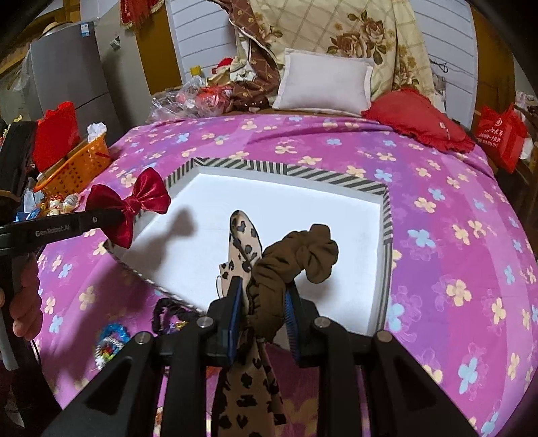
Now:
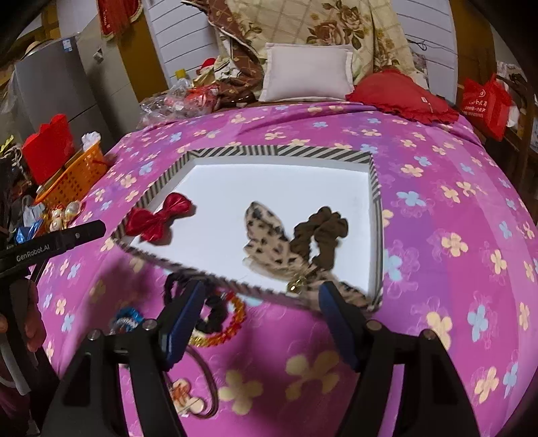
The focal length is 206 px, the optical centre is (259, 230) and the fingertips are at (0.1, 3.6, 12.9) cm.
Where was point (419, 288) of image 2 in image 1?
[416, 340]
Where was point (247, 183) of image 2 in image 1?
[251, 202]
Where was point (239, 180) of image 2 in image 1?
[243, 197]
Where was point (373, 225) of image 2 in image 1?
[379, 268]
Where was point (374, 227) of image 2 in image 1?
[380, 271]
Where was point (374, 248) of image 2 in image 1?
[378, 295]
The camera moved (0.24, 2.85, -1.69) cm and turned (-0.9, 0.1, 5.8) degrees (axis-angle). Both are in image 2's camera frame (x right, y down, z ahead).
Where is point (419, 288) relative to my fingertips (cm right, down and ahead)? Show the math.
Match in image 1: (416, 340)
Lens distortion: too large to triangulate
Estimated depth ~ 14.8 cm
Right of the camera ~ 15.3 cm
Down from the camera ~ 5.7 cm
Offset = (right, down, depth) - fingertips = (15.3, 5.7, 14.8) - (0.1, 3.6, 12.9) = (15.2, 2.1, 1.9) cm
Between the fingers? no
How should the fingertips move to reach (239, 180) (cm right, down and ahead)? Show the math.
Match in image 1: (243, 197)
Lens distortion: too large to triangulate
Estimated depth ~ 31.4 cm
Right of the camera ~ -3.2 cm
Down from the camera ~ -7.8 cm
Offset = (right, down, depth) - fingertips = (-3.2, -7.8, 31.4) - (0.1, 3.6, 12.9) = (-3.3, -11.4, 18.5) cm
Between the fingers? no
